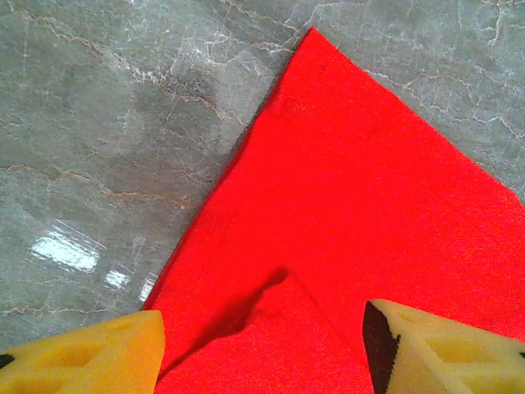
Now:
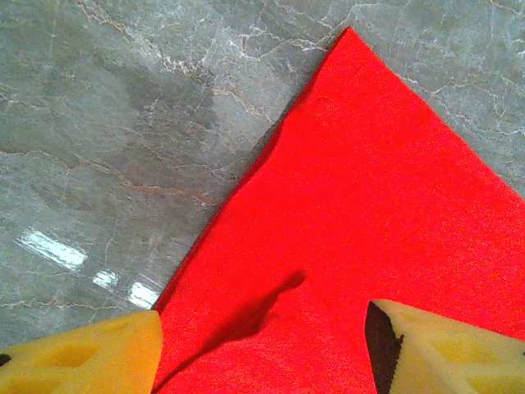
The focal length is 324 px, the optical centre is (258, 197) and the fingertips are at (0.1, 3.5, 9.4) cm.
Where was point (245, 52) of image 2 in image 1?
[212, 59]
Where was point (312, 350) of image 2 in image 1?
[300, 345]
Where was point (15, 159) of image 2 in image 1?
out of view
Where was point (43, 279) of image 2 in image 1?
[33, 286]
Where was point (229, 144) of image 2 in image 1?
[203, 149]
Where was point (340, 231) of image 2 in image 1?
[319, 227]
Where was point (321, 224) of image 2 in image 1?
[300, 222]
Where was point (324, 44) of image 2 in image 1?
[289, 45]
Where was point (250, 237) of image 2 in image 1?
[230, 237]
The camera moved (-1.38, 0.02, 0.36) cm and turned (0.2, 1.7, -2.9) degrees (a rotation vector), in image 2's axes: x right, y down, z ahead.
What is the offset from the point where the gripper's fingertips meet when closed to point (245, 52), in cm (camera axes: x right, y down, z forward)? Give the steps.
Match in image 1: (212, 59)
Lens distortion: small
Corrected for the turn = (212, 59) rotated by (-0.2, -1.7, 2.9) degrees = (209, 57)
Shift in x = 209 - 245 = -36 px
Pixels from centre = 209 - 258 = -49 px
Depth = (focal length * move right - pixels from centre * move ahead) / shift = (324 * (-1.38) - (-49) * 0.36) / (-36) = (-447.12 - (-17.64)) / (-36) = -429.48 / (-36) = 11.9 cm
Right of the camera = (x - centre x) * depth / focal length = (245 - 258) * 11.9 / 324 = -0.5 cm
Down from the camera = (y - centre y) * depth / focal length = (52 - 197) * 11.9 / 324 = -5.3 cm
From the fingertips = (right, down, depth) - fingertips = (-0.5, -5.3, 11.9) - (0.1, 3.5, 9.4) = (-0.6, -8.8, 2.5) cm
If I closed now, would that point be between the fingertips? no
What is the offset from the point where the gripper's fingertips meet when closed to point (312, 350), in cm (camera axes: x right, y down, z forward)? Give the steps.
Match in image 1: (300, 345)
Lens distortion: small
Corrected for the turn = (300, 345) rotated by (-0.2, -1.7, 2.9) degrees = (283, 348)
Shift in x = 283 - 312 = -29 px
Pixels from centre = 283 - 258 = 25 px
Depth = (focal length * move right - pixels from centre * move ahead) / shift = (324 * (-1.38) - 25 * 0.36) / (-29) = (-447.12 - 9) / (-29) = -456.12 / (-29) = 15.7 cm
Right of the camera = (x - centre x) * depth / focal length = (312 - 258) * 15.7 / 324 = 2.6 cm
Down from the camera = (y - centre y) * depth / focal length = (350 - 197) * 15.7 / 324 = 7.4 cm
From the fingertips = (right, down, depth) - fingertips = (2.6, 7.4, 15.7) - (0.1, 3.5, 9.4) = (2.5, 3.9, 6.3) cm
If I closed now, would that point be between the fingertips? no
